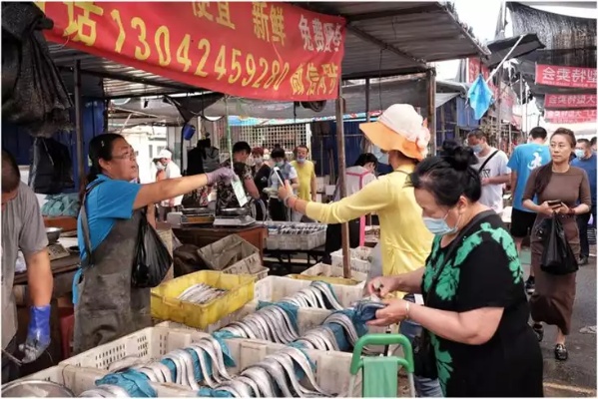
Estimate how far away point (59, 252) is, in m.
5.031
